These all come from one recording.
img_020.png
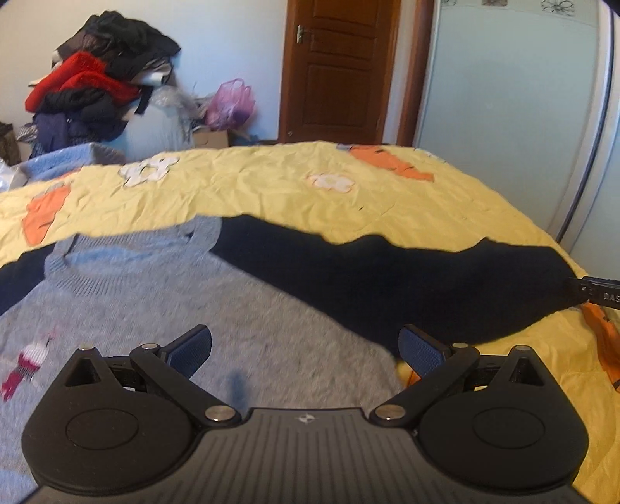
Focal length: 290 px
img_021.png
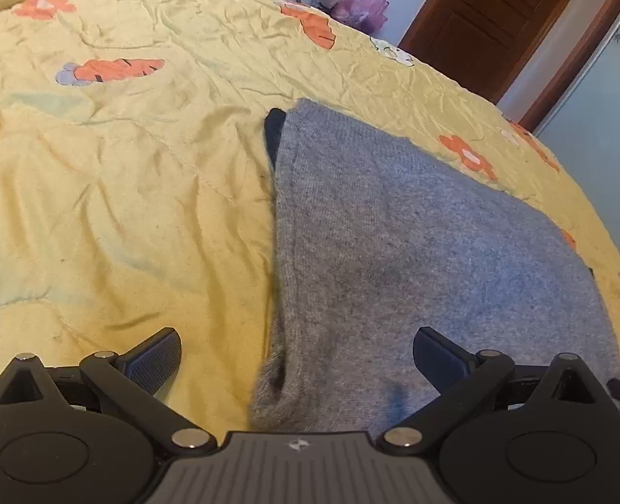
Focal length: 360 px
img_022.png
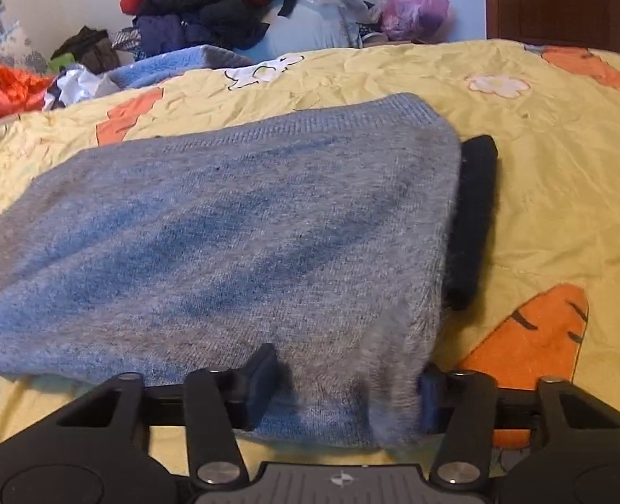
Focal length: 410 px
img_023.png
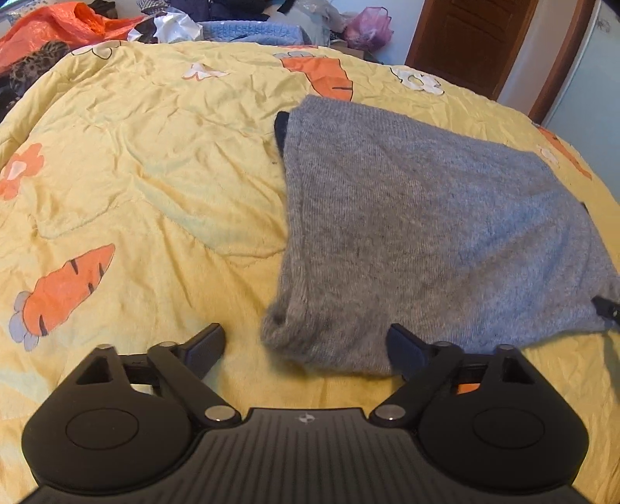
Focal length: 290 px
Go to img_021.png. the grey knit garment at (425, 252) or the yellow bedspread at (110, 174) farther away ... grey knit garment
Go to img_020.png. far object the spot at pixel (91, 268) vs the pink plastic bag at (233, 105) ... pink plastic bag at (233, 105)
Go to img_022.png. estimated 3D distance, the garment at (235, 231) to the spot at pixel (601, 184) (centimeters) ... 22.0
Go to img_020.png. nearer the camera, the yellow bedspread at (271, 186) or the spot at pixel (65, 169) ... yellow bedspread at (271, 186)
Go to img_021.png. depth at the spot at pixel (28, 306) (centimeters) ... 12.4
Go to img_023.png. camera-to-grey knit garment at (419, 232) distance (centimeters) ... 19.3
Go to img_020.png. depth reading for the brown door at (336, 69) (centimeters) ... 178.8
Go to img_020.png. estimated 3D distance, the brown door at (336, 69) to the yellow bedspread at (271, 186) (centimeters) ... 192.9
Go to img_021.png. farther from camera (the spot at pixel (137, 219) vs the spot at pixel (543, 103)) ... spot at pixel (543, 103)
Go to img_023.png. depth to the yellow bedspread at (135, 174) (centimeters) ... 20.0
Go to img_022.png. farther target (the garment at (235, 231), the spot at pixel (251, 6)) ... spot at pixel (251, 6)
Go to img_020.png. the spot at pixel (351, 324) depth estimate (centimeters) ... 20.6
